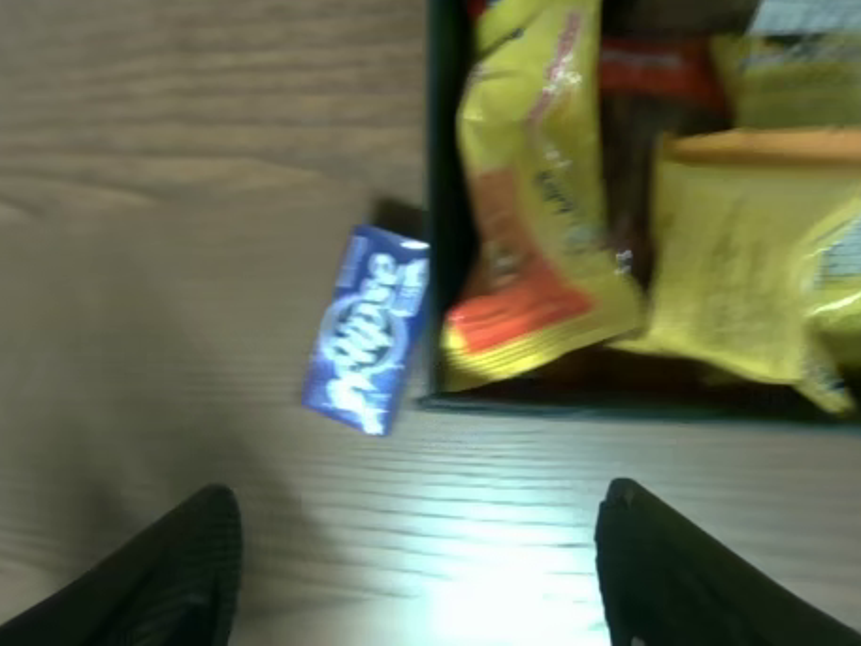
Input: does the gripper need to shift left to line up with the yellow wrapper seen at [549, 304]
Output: No
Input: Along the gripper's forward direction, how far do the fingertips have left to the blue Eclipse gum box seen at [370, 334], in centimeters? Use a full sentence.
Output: Depth-wise, along the approach, the blue Eclipse gum box seen at [370, 334] lies in front of the fingers by 13.5 cm.
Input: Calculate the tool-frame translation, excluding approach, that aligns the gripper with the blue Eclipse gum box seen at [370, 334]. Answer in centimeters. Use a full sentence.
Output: Move the gripper 1.9 cm to the left and 3.6 cm down.
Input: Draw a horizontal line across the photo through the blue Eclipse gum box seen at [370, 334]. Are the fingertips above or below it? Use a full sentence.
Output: In the photo, the fingertips are below the blue Eclipse gum box seen at [370, 334].
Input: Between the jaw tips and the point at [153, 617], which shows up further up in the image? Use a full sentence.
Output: In the image, the jaw tips appear further up.
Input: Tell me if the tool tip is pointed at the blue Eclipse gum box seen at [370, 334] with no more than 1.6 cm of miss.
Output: No
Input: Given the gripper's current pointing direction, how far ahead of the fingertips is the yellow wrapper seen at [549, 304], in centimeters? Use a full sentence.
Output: The forward offset of the yellow wrapper seen at [549, 304] from the gripper's fingertips along the approach axis is 7.2 cm.
